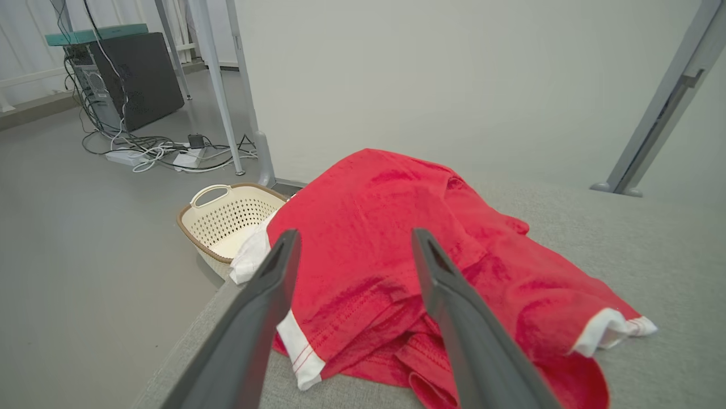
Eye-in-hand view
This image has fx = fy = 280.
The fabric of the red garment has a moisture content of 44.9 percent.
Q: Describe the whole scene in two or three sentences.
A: A crumpled red garment with white cuffs lies on a grey surface, with two dark gripper fingers in front of it. A cream basket with a brown rim sits just beyond the surface's edge. In the background on the left, a dark computer-like box stands on the grey floor beside a tangle of cables, and a pale panel stands behind the garment.
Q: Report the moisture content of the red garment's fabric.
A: 44.9 percent
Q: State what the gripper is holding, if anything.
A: Nothing; the jaws are open
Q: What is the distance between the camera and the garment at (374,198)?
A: Maybe 224 mm.
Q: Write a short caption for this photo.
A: Red garment on a grey surface
